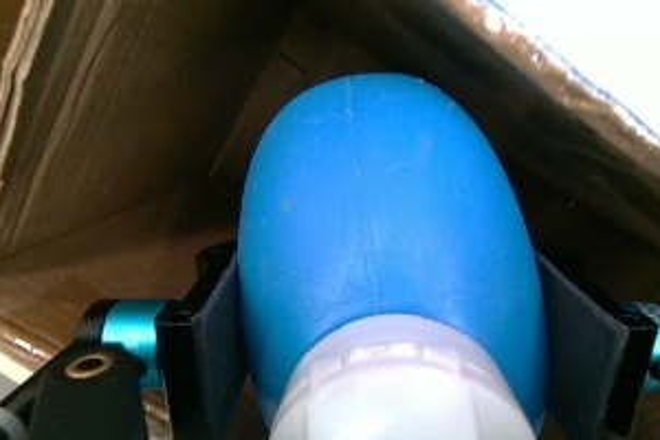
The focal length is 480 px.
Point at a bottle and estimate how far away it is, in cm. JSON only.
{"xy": [390, 291], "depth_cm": 7.9}
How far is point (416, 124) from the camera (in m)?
0.091
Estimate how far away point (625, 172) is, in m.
0.079
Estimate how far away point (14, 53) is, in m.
0.075
